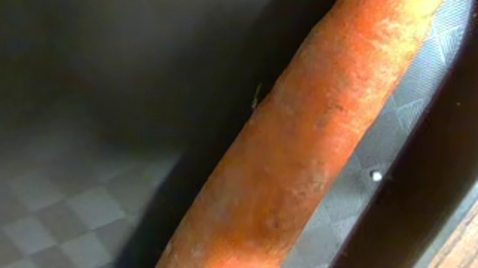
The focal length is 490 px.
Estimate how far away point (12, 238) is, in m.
0.143
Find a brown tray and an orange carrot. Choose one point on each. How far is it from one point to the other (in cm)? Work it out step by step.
Brown tray: pixel (15, 70), depth ≈ 11.5 cm
Orange carrot: pixel (298, 161), depth ≈ 9.6 cm
Gap across the image ≈ 6.7 cm
Depth gap = 11.5 - 9.6 = 1.9 cm
Distance = √(gap across the image² + depth gap²) = √(6.7² + 1.9²) = 7.0 cm
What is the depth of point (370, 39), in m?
0.086
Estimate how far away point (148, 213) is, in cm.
13.2
